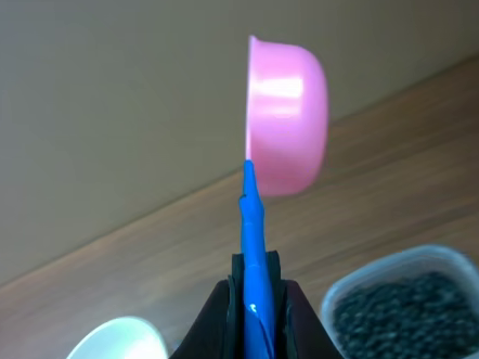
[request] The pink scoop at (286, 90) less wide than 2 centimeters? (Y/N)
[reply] N
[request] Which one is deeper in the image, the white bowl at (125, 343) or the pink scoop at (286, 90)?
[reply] white bowl
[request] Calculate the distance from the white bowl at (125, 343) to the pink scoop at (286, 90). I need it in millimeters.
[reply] 442
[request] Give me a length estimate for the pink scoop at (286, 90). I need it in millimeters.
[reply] 62
